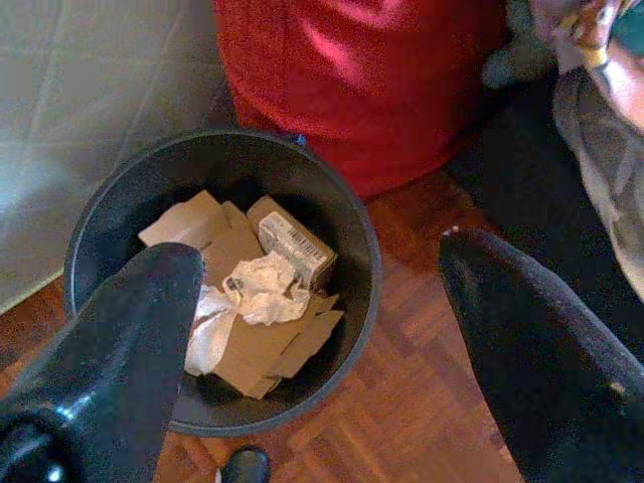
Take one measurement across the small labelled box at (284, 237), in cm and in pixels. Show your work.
Physical size ≈ 12.8 cm
Edges: (252, 206), (323, 274)
Size in the image = √((323 - 252)² + (274 - 206)²) = 98 px
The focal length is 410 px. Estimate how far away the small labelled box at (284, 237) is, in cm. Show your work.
Distance = focal length × physical size / size in the image = 410 × 12.8 / 98 = 53.6 cm
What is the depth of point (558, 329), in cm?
6.4
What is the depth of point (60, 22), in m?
0.317
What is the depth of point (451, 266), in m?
0.096
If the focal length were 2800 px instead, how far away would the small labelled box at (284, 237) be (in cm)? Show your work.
Distance = focal length × physical size / size in the image = 2800 × 12.8 / 98 = 365.7 cm
